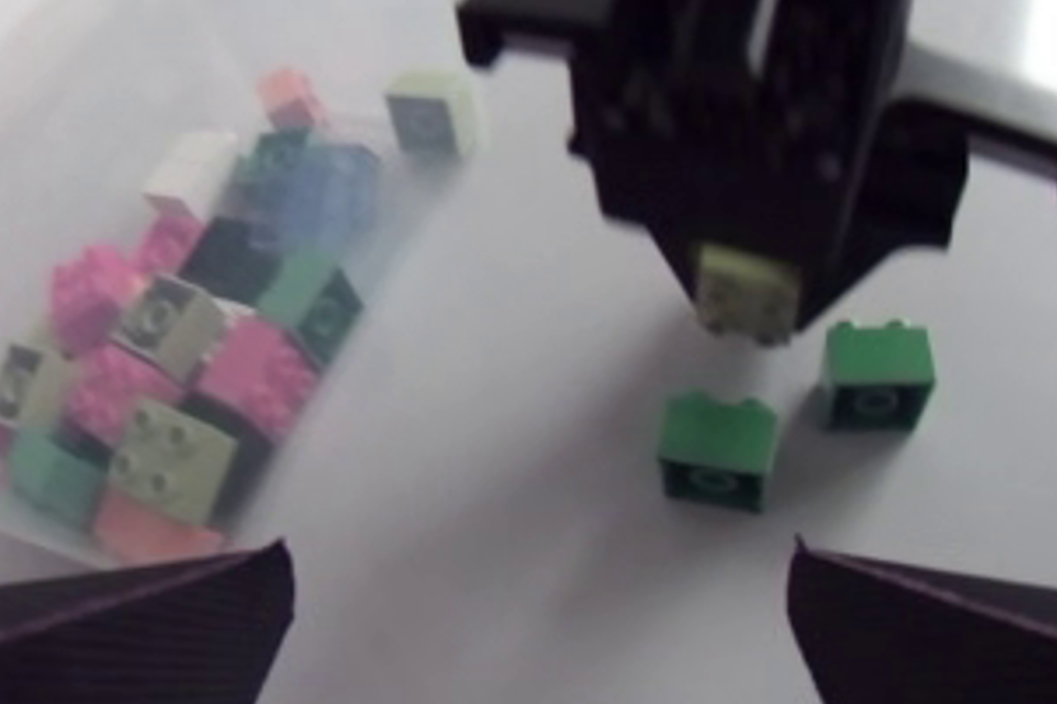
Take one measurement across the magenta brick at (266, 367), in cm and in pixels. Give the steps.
Real span ≈ 3.0 cm
Edges: (239, 413), (286, 335)
Span in pixels = √((286 - 239)² + (413 - 335)²) = 91 px
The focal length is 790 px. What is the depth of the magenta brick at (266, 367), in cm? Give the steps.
Depth = focal length × real span / span in pixels = 790 × 3.0 / 91 = 26.0 cm
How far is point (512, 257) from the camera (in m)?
0.30
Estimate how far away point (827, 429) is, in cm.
23.7
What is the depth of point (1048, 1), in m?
0.32
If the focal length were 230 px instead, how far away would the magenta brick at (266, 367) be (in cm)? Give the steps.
Depth = focal length × real span / span in pixels = 230 × 3.0 / 91 = 7.6 cm
